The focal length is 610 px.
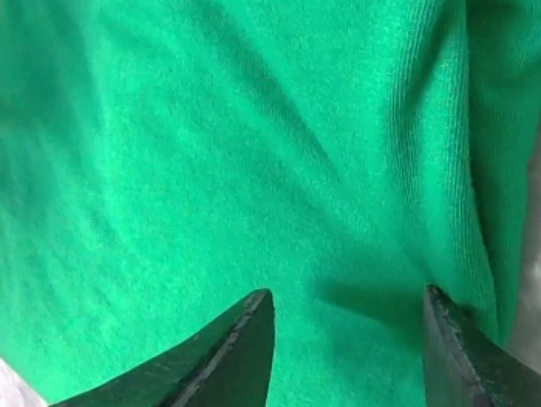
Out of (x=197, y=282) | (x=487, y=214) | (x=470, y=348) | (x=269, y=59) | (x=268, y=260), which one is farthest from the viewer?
(x=197, y=282)

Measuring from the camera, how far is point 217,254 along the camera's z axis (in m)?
0.180

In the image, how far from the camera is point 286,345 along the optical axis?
0.562 feet

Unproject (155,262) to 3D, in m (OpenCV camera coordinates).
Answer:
(-0.036, 0.019, 0.200)

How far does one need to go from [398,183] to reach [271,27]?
0.045m

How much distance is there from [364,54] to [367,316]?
2.64 inches

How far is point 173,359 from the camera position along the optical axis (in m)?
0.102

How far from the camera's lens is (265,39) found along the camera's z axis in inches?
5.60

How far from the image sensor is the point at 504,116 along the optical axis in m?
0.113

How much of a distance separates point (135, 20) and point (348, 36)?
8.2 cm

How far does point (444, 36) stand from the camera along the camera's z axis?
0.353ft

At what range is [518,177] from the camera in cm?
11.8

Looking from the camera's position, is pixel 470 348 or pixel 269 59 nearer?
pixel 470 348

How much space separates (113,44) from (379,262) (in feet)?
0.344

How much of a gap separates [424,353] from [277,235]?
0.161 feet

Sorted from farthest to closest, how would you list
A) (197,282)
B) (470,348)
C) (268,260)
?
(197,282) → (268,260) → (470,348)

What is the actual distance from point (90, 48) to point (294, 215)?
0.299ft

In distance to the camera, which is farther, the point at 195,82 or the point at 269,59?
the point at 195,82

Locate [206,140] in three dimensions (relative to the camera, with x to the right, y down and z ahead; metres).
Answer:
(-0.017, -0.017, 0.170)

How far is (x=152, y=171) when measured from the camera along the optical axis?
0.189 meters

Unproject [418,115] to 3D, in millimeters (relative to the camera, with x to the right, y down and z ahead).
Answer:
(29, -17, 115)

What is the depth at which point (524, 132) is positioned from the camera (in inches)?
4.50
